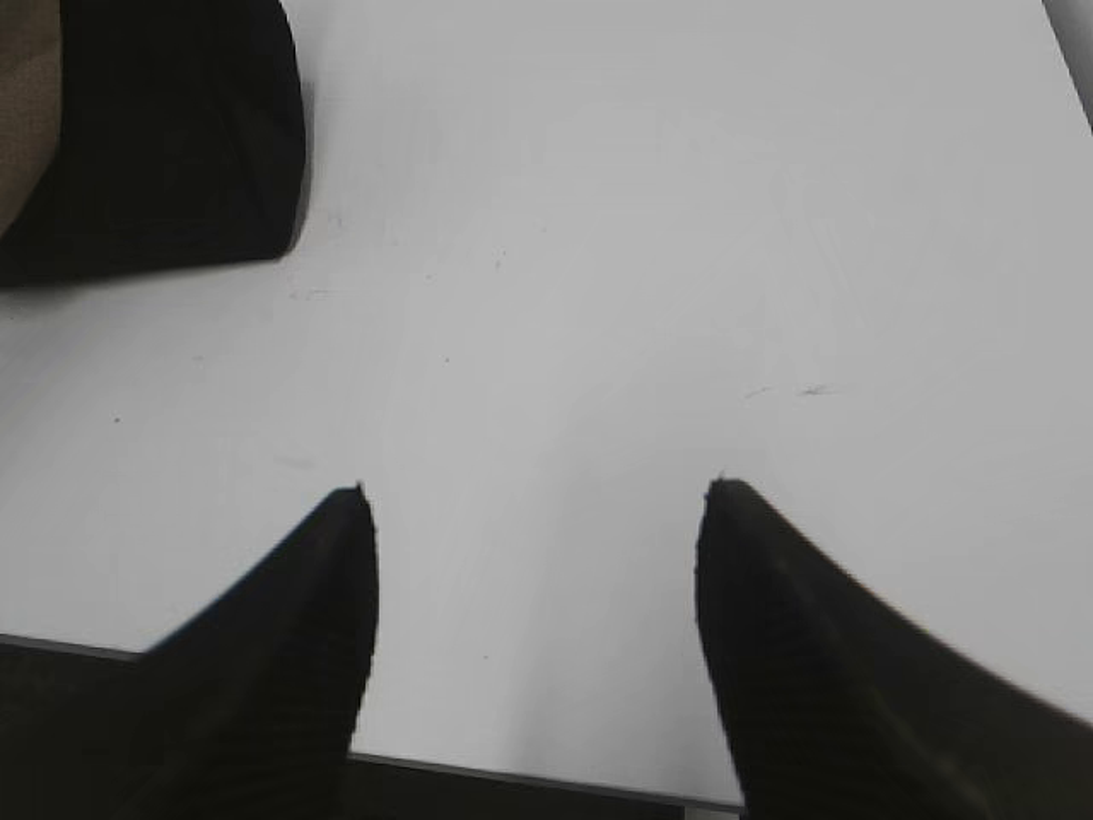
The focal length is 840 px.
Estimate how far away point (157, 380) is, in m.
0.390
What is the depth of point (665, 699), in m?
0.307
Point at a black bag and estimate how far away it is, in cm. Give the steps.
Position in the image: (173, 139)
Endpoints: (58, 144), (306, 144)
Size in pixels = 306 - 58 = 248 px
Real size ~ 11.9 cm
Distance = focal length * real size / size in pixels = 840 * 11.9 / 248 = 40.3 cm
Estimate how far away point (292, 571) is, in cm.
9.2
